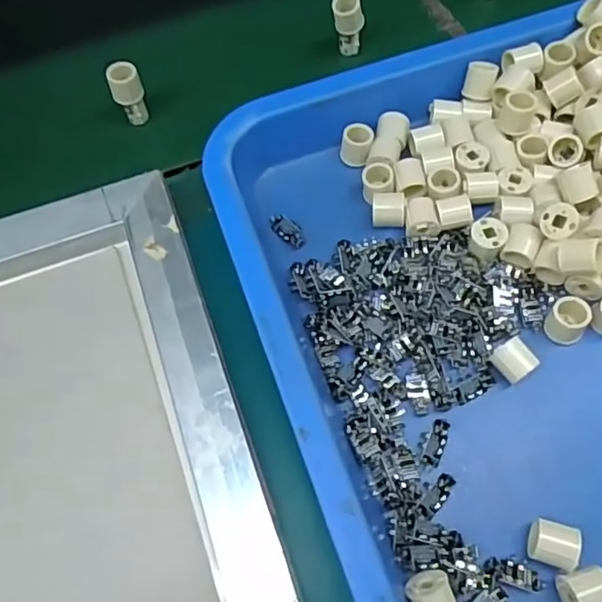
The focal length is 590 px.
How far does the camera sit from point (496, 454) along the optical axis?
302mm

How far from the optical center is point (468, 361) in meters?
0.316

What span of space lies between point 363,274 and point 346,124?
10.5 cm

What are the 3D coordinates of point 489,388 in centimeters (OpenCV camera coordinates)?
(9.9, 4.6, 31.2)

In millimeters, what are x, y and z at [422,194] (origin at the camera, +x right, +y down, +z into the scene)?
(73, -64, 358)

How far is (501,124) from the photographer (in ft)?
1.211

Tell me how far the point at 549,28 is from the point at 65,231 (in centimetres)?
32.9

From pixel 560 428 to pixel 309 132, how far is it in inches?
8.88

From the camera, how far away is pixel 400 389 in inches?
12.43

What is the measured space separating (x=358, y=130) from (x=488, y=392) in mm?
177

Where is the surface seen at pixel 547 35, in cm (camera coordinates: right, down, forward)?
(15.9, -17.1, 38.1)

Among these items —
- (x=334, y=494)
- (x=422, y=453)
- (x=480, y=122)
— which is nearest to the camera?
(x=334, y=494)

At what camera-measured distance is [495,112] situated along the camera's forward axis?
37.3cm

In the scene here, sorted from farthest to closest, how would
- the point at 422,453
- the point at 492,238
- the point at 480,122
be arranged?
the point at 480,122, the point at 492,238, the point at 422,453

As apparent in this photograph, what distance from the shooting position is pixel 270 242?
1.172ft

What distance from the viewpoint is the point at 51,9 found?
1.955 ft

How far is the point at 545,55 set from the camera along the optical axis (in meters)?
0.370

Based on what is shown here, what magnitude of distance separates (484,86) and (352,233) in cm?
12.8

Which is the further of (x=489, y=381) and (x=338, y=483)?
(x=489, y=381)

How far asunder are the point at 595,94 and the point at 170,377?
29.9 centimetres

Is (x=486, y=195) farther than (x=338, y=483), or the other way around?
(x=486, y=195)

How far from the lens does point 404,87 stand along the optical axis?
0.374 meters

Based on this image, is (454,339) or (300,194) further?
(300,194)
